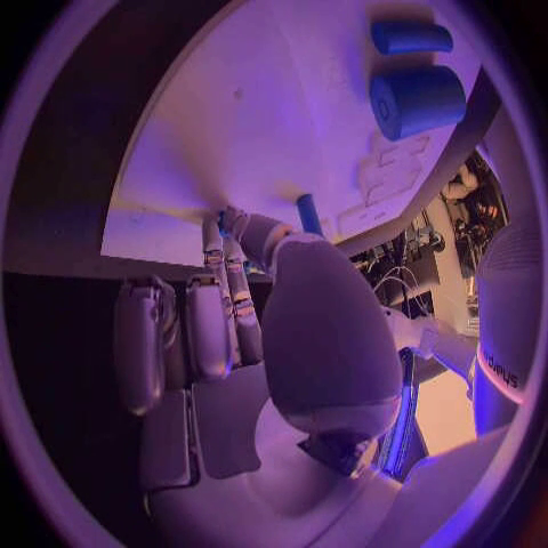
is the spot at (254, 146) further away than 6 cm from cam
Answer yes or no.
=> yes
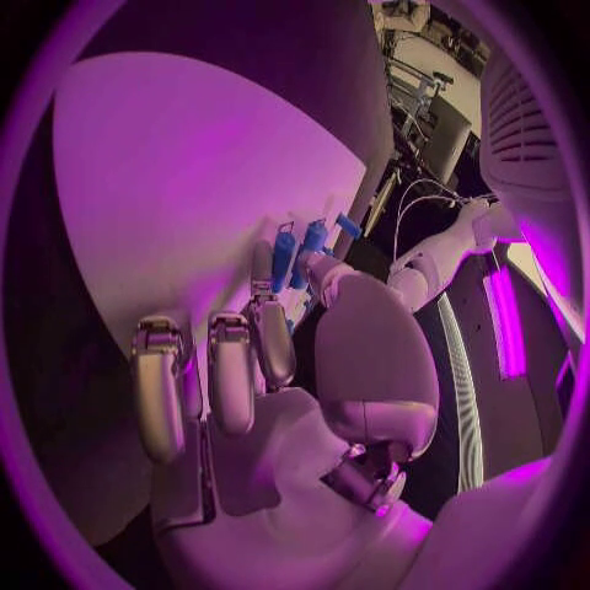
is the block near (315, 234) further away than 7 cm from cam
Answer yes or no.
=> yes
